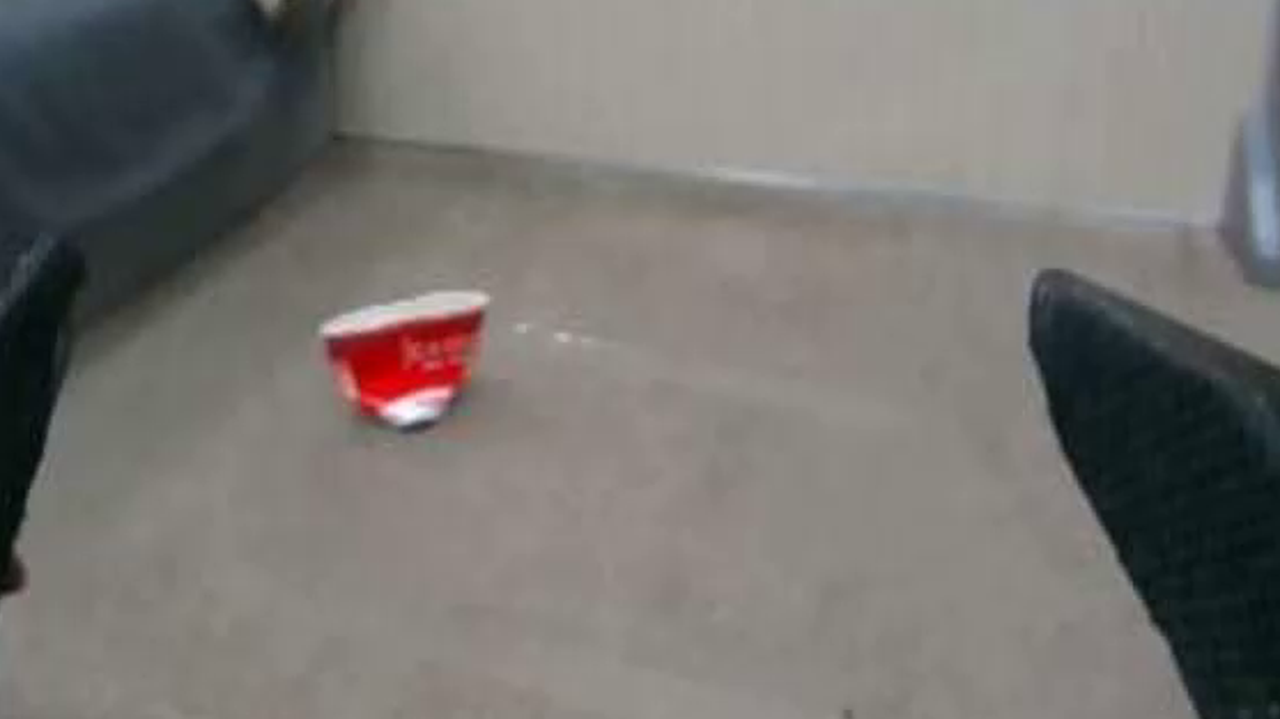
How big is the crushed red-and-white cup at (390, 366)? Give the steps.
True span ≈ 12.9 cm
Edge pixels: (338, 378), (476, 349)
Span in the image = √((476 - 338)² + (378 - 349)²) = 141 px
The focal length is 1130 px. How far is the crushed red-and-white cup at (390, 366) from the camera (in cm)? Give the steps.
Distance from the camera = focal length · true span / span in the image = 1130 · 12.9 / 141 = 103.4 cm
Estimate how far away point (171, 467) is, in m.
1.018
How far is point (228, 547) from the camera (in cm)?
91.7
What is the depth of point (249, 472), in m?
1.002
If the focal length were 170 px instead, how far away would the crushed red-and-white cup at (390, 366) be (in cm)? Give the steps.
Distance from the camera = focal length · true span / span in the image = 170 · 12.9 / 141 = 15.6 cm
